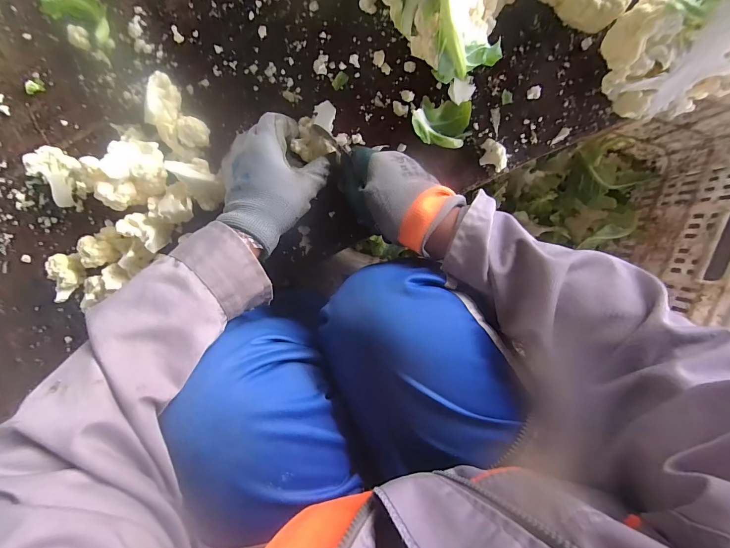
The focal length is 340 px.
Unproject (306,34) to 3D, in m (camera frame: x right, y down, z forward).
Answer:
(-0.065, -0.265, 0.375)

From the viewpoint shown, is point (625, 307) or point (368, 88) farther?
point (368, 88)

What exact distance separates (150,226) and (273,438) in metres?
0.28

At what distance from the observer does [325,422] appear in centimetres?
29.7

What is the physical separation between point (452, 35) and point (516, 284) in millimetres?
209

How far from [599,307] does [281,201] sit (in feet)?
0.89

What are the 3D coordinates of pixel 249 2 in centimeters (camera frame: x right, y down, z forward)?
(-12.8, -30.1, 37.4)

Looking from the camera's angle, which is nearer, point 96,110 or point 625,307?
point 625,307

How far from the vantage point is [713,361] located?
204mm

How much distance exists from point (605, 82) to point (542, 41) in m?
0.08

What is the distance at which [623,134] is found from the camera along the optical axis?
569mm

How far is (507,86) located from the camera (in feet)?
1.21

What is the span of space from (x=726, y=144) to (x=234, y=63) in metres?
0.67

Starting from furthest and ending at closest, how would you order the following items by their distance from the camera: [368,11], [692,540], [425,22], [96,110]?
[96,110]
[368,11]
[425,22]
[692,540]

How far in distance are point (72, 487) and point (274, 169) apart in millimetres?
263

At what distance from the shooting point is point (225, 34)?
37.9cm

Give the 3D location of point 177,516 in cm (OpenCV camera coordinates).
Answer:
(-13.5, 17.4, 24.3)

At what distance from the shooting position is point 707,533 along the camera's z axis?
0.445 feet

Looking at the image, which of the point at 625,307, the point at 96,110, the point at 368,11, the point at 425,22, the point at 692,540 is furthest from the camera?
the point at 96,110

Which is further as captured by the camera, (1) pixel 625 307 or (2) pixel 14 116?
(2) pixel 14 116

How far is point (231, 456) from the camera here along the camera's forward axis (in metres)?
0.26

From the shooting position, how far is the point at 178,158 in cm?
38.7

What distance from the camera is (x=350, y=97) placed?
0.38m
